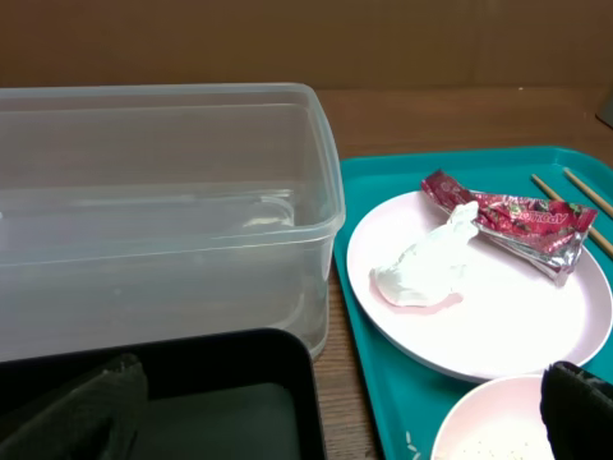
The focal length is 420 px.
the spot at pixel (90, 127) z distance from camera = 33 centimeters
the spot at pixel (497, 224) depth value = 31 centimeters
nearer the camera, the spot at pixel (73, 336) or the spot at pixel (605, 170) = the spot at pixel (73, 336)
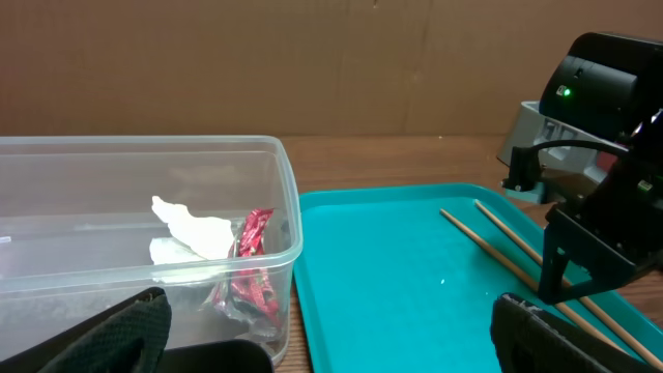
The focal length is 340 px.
the spot at pixel (359, 44) z distance from camera = 55 centimeters
the spot at pixel (556, 337) depth value = 7 centimeters
nearer the camera, the spot at pixel (220, 64) or the spot at pixel (399, 115) = the spot at pixel (220, 64)
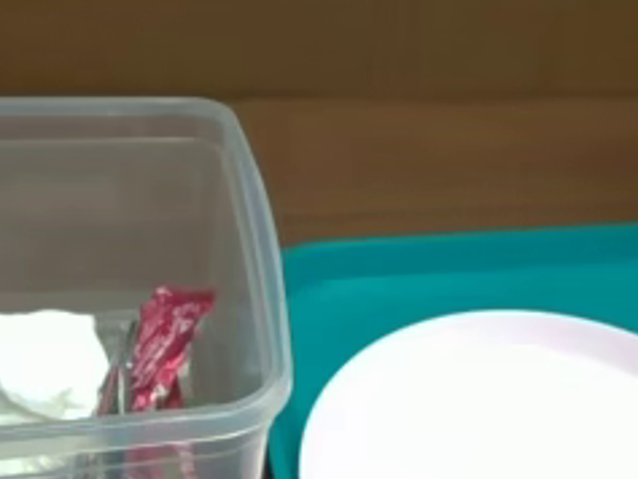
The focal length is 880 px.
the spot at pixel (222, 41) z distance from camera = 59 centimeters
the spot at pixel (448, 351) depth value = 36 centimeters
nearer the camera, the spot at pixel (456, 68) or the spot at pixel (68, 316) = the spot at pixel (68, 316)
